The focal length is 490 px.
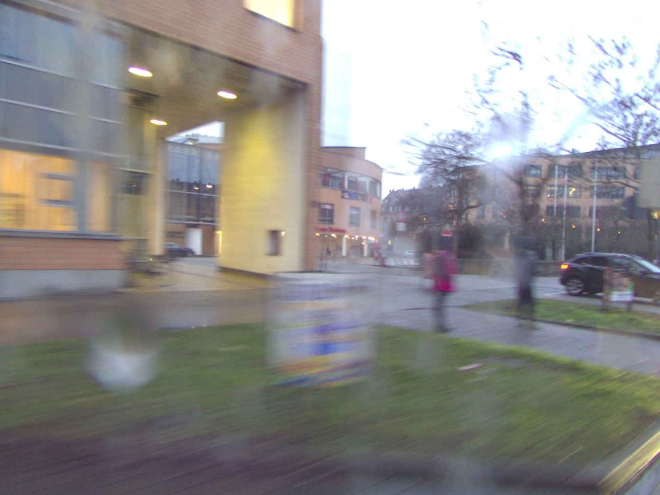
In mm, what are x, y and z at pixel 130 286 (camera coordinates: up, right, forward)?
(-1025, -5413, 12805)

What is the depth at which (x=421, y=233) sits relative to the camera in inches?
1370

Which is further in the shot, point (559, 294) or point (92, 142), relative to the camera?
point (559, 294)

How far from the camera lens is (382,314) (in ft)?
34.4

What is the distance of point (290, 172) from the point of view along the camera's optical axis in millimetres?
16982

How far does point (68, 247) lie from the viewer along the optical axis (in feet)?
35.6

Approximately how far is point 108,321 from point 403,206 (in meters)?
26.0

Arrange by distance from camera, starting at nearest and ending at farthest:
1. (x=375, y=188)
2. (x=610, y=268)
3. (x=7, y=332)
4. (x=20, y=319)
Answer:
1. (x=7, y=332)
2. (x=20, y=319)
3. (x=610, y=268)
4. (x=375, y=188)

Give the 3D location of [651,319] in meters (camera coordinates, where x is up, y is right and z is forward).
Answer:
(-1.52, 7.01, 11.41)

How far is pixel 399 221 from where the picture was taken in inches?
1066

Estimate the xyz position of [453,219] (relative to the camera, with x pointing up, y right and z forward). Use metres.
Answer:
(1.90, 8.55, 35.23)

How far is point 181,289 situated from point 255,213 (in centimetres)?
593

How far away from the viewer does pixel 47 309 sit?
28.4ft

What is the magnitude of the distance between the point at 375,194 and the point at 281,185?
51.9 m

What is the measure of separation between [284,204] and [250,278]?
277cm

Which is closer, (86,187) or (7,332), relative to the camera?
(7,332)

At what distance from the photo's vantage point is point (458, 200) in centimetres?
3224

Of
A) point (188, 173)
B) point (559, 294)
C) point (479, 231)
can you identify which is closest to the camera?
point (559, 294)

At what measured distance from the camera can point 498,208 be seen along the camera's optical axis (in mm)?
32890

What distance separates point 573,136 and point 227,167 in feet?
41.0

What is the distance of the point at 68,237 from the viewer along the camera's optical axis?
10.9 metres

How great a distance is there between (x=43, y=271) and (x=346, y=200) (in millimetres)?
52848

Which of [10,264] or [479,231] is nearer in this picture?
[10,264]
